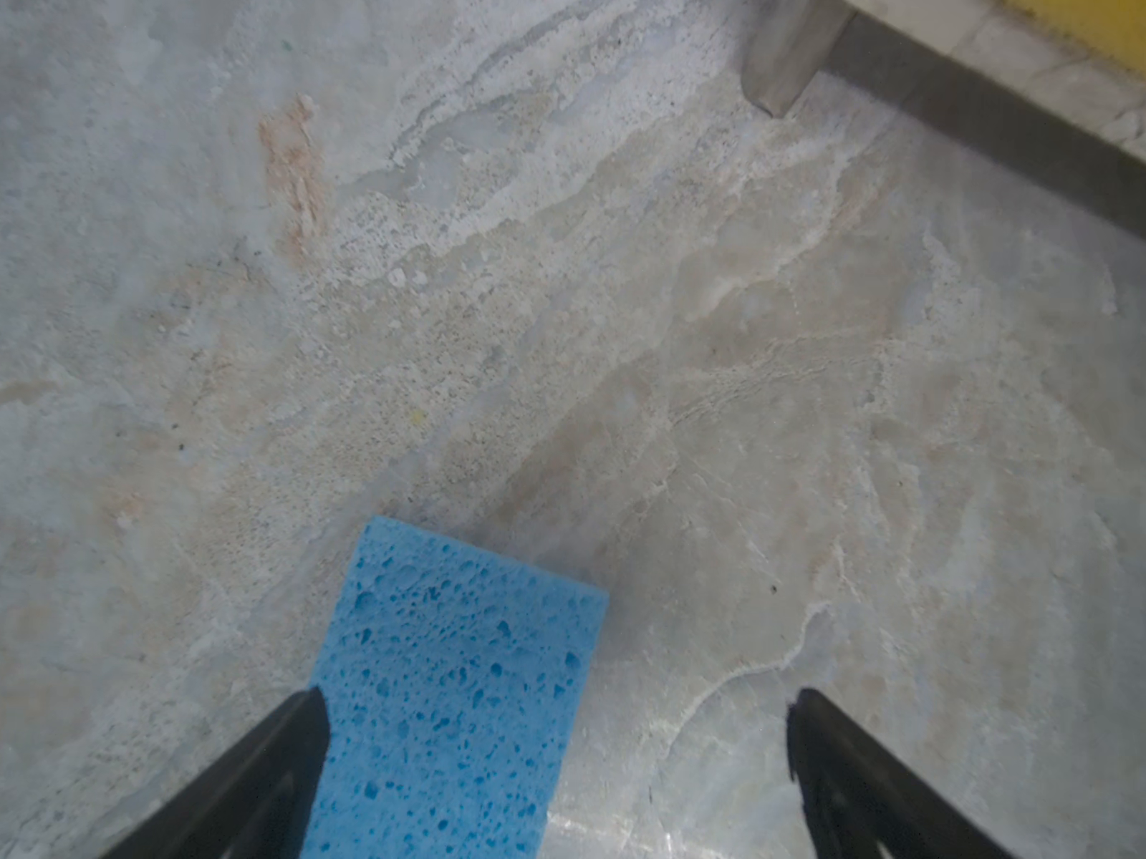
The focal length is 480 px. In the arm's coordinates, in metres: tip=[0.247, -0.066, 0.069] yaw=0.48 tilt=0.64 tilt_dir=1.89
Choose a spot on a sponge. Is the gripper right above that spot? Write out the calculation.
Sponge: pixel (450, 669)
Going straight down, the gripper lands at: (532, 656)
Offset right in the image ~ -0.023 m
Offset up in the image ~ -0.003 m
Image right, in the arm's axes = (cos(yaw), sin(yaw)) = (cos(0.48), sin(0.48)) = (0.887, 0.462)
Image up, in the arm's axes = (-sin(yaw), cos(yaw)) = (-0.462, 0.887)
Move = offset right * image right + offset up * image up = -0.023 * (0.887, 0.462) + (-0.003) * (-0.462, 0.887) = (-0.019, -0.013) m
Target = tip + move = (0.247, -0.066) + (-0.019, -0.013) = (0.228, -0.079) m
Distance to move = sqrt((-0.019)**2 + (-0.013)**2) = 0.023 m
Lined up (within 0.02 m)? 0.023 >= 0.02, so no
